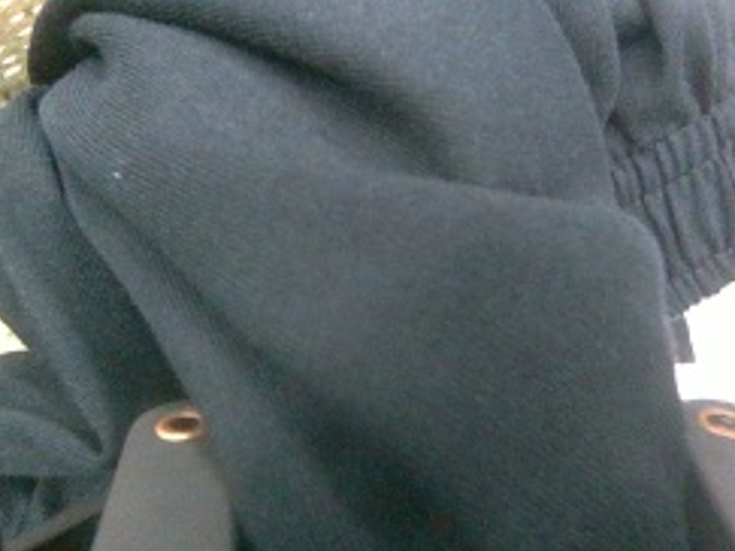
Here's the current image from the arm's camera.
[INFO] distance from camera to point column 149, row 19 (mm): 81
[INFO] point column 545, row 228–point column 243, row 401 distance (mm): 36
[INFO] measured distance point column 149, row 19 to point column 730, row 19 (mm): 136
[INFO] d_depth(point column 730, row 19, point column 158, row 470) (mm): 86
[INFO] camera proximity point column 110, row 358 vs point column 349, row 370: point column 349, row 370
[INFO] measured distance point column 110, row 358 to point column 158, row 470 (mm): 26
